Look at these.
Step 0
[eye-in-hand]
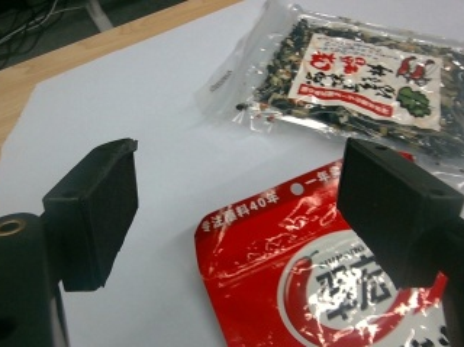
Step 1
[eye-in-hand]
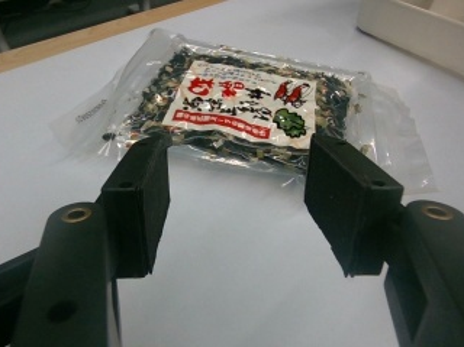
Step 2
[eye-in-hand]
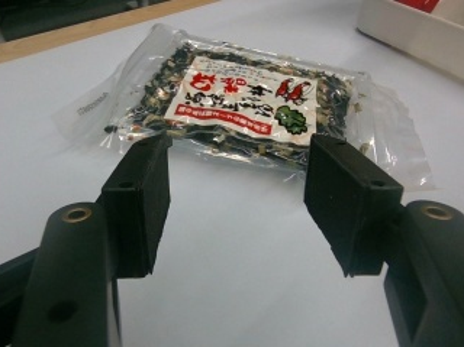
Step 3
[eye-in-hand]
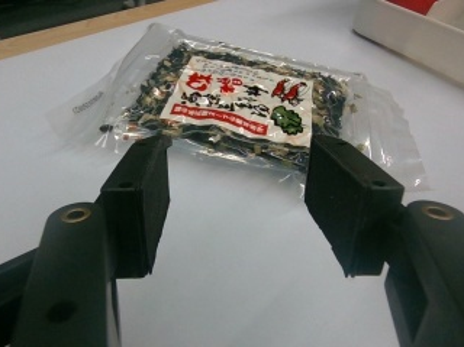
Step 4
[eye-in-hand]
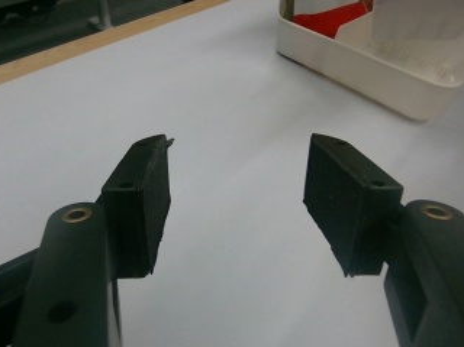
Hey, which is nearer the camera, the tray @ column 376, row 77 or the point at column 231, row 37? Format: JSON {"result": "tray @ column 376, row 77"}
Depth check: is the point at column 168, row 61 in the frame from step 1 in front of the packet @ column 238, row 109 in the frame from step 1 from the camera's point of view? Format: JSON {"result": false}
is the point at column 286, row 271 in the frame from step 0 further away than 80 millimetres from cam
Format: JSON {"result": true}
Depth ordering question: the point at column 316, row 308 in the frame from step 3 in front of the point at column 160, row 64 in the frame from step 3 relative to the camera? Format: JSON {"result": true}
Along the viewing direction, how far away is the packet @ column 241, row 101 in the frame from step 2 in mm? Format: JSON {"result_mm": 266}
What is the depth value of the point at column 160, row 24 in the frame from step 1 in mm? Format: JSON {"result_mm": 385}
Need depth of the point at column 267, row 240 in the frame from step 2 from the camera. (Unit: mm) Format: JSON {"result_mm": 204}
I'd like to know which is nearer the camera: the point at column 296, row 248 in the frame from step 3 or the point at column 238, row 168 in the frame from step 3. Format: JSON {"result": "point at column 296, row 248 in the frame from step 3"}
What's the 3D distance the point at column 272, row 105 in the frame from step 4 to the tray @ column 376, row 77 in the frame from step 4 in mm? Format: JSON {"result_mm": 116}
